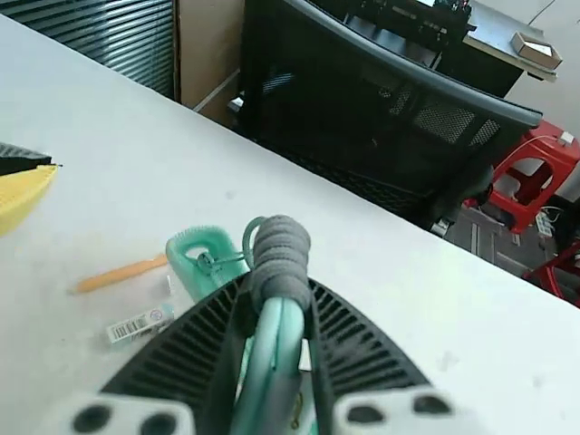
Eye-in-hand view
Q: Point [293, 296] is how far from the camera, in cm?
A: Close to 12 cm.
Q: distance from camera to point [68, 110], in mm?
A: Roughly 514 mm from the viewpoint.
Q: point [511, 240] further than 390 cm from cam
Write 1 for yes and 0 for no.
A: 0
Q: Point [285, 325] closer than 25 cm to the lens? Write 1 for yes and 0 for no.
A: 1
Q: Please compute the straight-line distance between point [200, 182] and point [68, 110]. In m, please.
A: Approximately 0.19 m.
